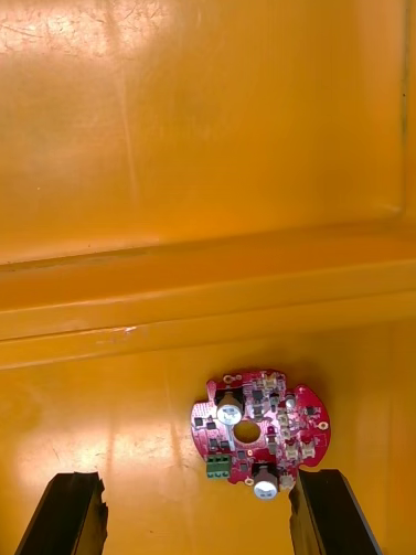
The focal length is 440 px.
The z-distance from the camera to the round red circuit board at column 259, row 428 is 11.2 inches.
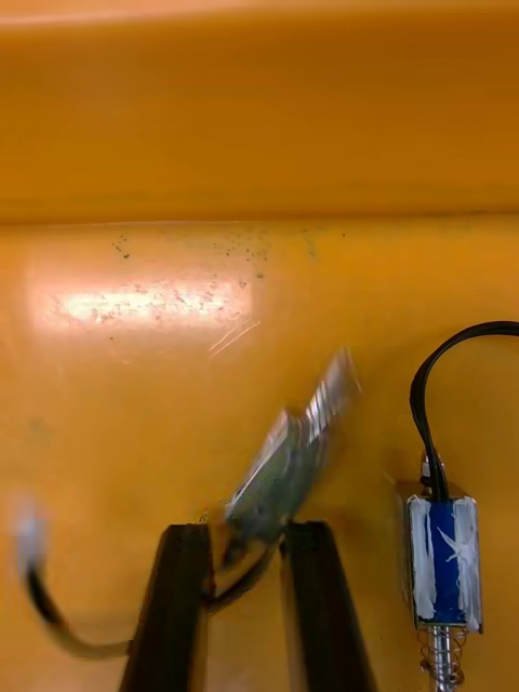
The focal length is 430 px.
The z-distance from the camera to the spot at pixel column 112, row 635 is 4.5 inches.
